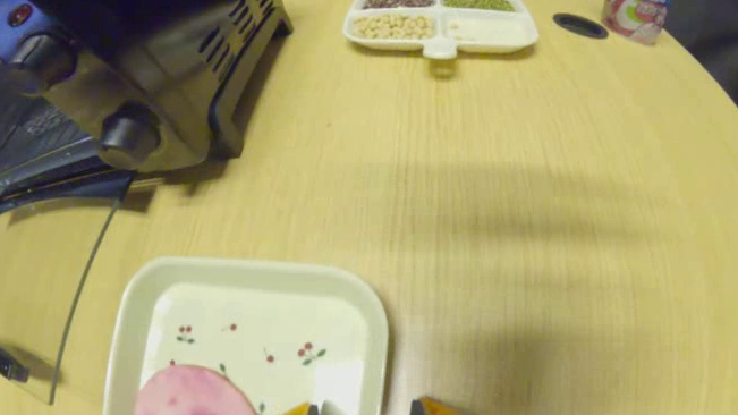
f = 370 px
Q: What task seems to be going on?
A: The gripper seems to be handling something at the cherry-patterned tray near the open toaster oven, perhaps moving the pink item.
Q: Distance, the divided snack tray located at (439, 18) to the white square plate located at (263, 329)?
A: Going straight from the divided snack tray located at (439, 18) to the white square plate located at (263, 329) covers 28.5 cm.
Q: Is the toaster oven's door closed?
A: No, its glass door is open.
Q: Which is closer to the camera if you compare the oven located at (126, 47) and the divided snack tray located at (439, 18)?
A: Measured from the camera, the closer of the oven located at (126, 47) and the divided snack tray located at (439, 18) is the oven.
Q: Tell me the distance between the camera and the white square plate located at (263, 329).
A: Relative to the camera, the white square plate located at (263, 329) sits at a depth of 15.5 cm.
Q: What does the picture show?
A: A light wooden table holds an open toaster oven, a white cherry-patterned tray with a round pink item on it, and a divided dish of beans or grains.
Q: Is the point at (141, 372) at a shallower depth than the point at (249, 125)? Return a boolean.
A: true
